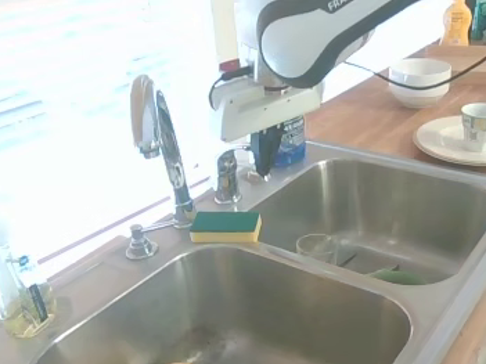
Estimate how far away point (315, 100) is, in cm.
85.2
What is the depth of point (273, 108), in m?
0.798
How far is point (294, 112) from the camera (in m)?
0.834
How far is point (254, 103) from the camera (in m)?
0.768
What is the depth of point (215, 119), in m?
0.748
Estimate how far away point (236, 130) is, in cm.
77.0
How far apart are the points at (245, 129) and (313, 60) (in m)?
0.212
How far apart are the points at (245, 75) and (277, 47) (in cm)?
15.4
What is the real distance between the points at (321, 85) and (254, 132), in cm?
12.7
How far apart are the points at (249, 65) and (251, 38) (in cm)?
3.7
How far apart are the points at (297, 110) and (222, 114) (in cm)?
14.1
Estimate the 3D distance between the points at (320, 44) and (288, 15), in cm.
4.5
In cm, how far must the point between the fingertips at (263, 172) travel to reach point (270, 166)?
2.0
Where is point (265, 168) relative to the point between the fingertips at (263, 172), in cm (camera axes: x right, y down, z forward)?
0.5, -0.4, -2.1
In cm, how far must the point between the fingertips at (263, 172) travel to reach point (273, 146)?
5.6
